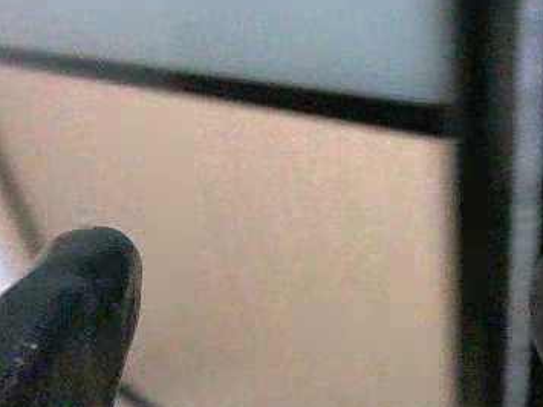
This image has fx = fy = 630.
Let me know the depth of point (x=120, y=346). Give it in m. Roughly 0.09 m
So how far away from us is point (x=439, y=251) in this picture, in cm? Roughly 38 cm
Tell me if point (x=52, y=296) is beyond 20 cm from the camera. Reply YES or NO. NO
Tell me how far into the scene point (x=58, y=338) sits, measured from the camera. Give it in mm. Roughly 69 mm
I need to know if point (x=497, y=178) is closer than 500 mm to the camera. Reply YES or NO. YES
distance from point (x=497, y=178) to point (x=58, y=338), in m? Roughly 0.31 m
